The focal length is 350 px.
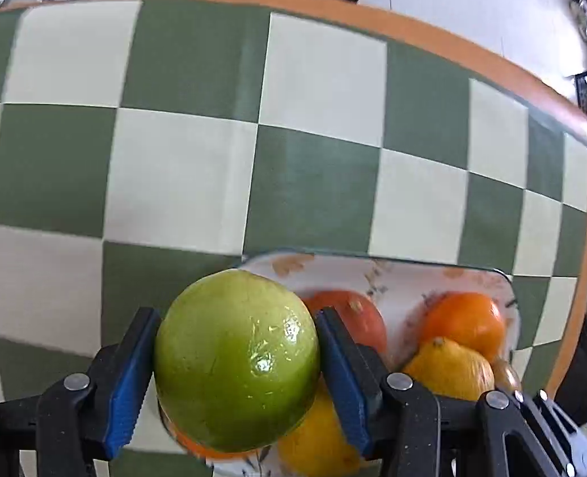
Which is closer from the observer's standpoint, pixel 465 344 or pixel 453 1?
pixel 465 344

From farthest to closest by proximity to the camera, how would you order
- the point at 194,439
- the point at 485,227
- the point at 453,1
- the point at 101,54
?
the point at 453,1 > the point at 485,227 > the point at 101,54 > the point at 194,439

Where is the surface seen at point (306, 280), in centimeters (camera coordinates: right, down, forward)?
(0.8, 2.4, 19.6)

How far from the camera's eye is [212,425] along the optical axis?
0.291ft

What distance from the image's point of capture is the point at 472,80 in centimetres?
22.9

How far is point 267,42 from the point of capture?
0.183 meters

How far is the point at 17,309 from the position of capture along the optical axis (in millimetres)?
163

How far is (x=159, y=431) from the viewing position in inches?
7.88

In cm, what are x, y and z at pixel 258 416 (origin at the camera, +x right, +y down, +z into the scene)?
(-0.8, 5.1, 9.0)

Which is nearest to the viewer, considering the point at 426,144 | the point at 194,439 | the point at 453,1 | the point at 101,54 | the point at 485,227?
the point at 194,439

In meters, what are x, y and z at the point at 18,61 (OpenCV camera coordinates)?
(-0.162, -0.108, 0.140)

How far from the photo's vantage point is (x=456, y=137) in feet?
0.754

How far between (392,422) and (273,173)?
0.498ft

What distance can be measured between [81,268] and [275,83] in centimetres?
15.7

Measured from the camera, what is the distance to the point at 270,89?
7.41 inches

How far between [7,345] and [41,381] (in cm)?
3.4

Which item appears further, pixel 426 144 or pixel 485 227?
pixel 485 227

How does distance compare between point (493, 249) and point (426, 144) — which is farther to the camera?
point (493, 249)

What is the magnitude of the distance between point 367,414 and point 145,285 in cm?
15.2

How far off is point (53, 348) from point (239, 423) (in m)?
0.159

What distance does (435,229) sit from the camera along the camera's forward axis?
23.4cm

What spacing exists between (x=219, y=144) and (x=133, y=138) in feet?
0.159

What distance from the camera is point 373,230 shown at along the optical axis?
0.719ft
